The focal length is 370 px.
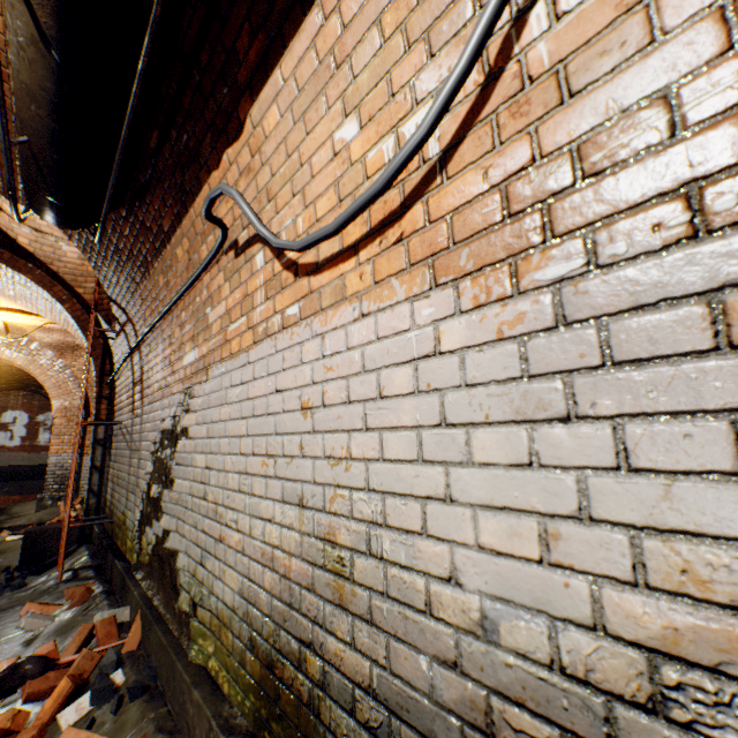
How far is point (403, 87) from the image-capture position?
3.68 ft

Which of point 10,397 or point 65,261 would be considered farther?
point 10,397

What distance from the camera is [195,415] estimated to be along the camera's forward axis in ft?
8.38

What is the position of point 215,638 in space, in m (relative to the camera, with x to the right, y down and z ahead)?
(-0.80, 1.41, 1.93)

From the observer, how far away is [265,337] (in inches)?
70.5

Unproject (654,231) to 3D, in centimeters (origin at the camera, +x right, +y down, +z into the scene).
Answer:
(49, -24, 64)

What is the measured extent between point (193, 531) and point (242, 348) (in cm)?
129

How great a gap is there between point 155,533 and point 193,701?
5.29 ft

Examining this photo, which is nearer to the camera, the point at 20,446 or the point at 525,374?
the point at 525,374

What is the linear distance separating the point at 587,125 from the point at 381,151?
2.13ft

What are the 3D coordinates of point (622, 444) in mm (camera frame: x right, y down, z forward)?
(443, 132, 646)

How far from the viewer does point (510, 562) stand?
2.55ft

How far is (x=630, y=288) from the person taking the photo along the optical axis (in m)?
0.66

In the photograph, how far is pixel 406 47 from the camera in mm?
1109

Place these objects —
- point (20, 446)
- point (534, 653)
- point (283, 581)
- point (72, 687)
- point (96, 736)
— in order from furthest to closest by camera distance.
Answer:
point (20, 446) → point (72, 687) → point (96, 736) → point (283, 581) → point (534, 653)

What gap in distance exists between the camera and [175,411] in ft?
9.25

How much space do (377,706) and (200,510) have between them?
5.52 ft

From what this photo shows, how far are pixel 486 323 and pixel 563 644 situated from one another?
2.14 feet

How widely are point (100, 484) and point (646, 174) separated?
7.35m

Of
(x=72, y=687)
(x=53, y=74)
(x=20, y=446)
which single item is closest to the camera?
(x=53, y=74)

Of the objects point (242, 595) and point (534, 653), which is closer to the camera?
point (534, 653)

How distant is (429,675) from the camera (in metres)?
0.90

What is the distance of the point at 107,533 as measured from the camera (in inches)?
196
